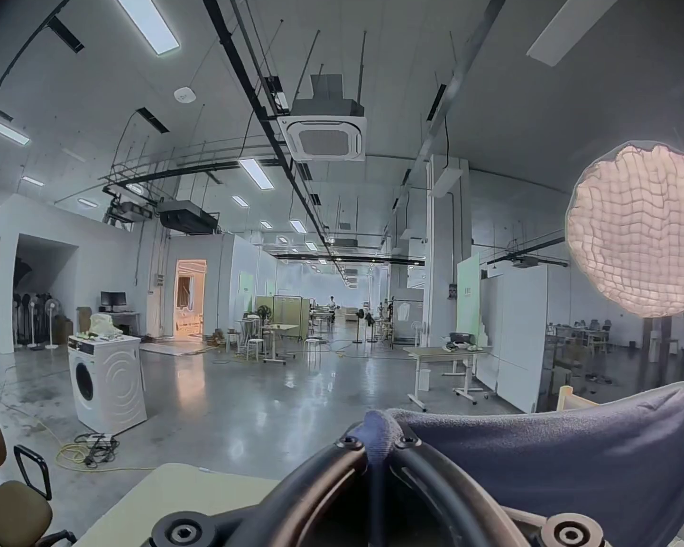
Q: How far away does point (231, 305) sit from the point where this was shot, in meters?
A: Approximately 6.719 meters.
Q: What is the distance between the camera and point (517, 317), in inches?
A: Maybe 114.5 inches.
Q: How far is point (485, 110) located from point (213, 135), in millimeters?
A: I'd say 5759 millimeters.
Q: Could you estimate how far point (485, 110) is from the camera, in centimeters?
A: Maybe 425.6 centimeters.
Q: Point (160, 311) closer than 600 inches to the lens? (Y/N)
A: Y
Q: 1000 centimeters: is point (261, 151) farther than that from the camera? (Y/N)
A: N
